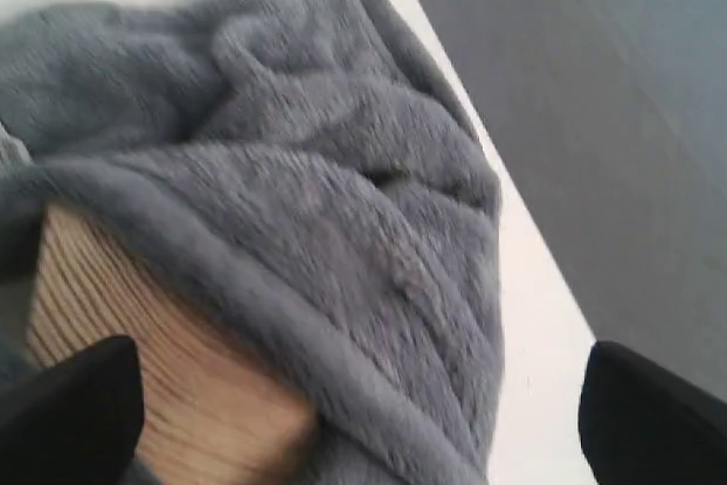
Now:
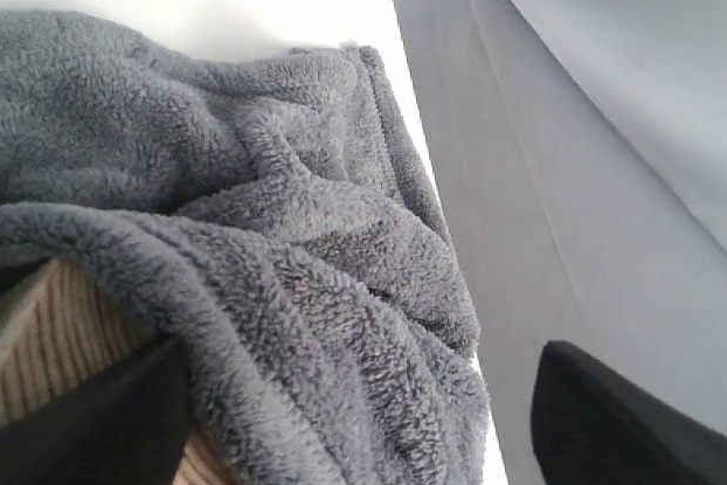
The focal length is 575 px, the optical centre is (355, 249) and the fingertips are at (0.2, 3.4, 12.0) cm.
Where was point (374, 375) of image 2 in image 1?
[354, 234]
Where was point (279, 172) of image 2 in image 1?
[247, 84]
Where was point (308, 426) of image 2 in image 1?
[284, 285]
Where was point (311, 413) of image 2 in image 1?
[286, 274]
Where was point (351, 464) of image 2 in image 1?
[332, 307]
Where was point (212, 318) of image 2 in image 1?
[173, 217]
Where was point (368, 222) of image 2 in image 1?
[350, 107]
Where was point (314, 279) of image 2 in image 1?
[275, 166]
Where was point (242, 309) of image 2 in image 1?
[204, 204]
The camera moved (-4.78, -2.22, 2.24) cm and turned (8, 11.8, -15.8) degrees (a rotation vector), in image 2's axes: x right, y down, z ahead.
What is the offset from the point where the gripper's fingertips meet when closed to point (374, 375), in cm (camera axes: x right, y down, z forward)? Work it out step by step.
In image 1: (354, 234)
Lens distortion: small
Without the rotation = (354, 234) rotated by (-8, -11.8, 15.8) degrees = (228, 298)
Disparity in x = 228 − 374 = -146 px
Pixels from centre = 228 − 355 = -127 px
Depth = (focal length × move right − pixels from centre × move ahead) ÷ disparity = (575 × (-4.78) − (-127) × 2.24) ÷ (-146) = (-2748.5 − (-284.48)) ÷ (-146) = -2464.02 ÷ (-146) = 16.9 cm
Right of the camera = (x − centre x) × depth ÷ focal length = (374 − 355) × 16.9 ÷ 575 = 0.6 cm
Down from the camera = (y − centre y) × depth ÷ focal length = (375 − 249) × 16.9 ÷ 575 = 3.7 cm
From the fingertips = (right, down, depth) − fingertips = (0.6, 3.7, 16.9) − (0.2, 3.4, 12.0) = (0.4, 0.3, 4.9) cm
Between the fingers? no
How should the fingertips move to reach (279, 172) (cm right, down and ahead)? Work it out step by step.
In image 1: (247, 84)
Lens distortion: small
Without the rotation = (247, 84) rotated by (-8, -11.8, 15.8) degrees = (165, 121)
Disparity in x = 165 − 279 = -114 px
Pixels from centre = 165 − 355 = -190 px
Depth = (focal length × move right − pixels from centre × move ahead) ÷ disparity = (575 × (-4.78) − (-190) × 2.24) ÷ (-114) = (-2748.5 − (-425.6)) ÷ (-114) = -2322.9 ÷ (-114) = 20.4 cm
Right of the camera = (x − centre x) × depth ÷ focal length = (279 − 355) × 20.4 ÷ 575 = -2.7 cm
Down from the camera = (y − centre y) × depth ÷ focal length = (172 − 249) × 20.4 ÷ 575 = -2.7 cm
From the fingertips = (right, down, depth) − fingertips = (-2.7, -2.7, 20.4) − (0.2, 3.4, 12.0) = (-2.9, -6.1, 8.4) cm
Between the fingers? no
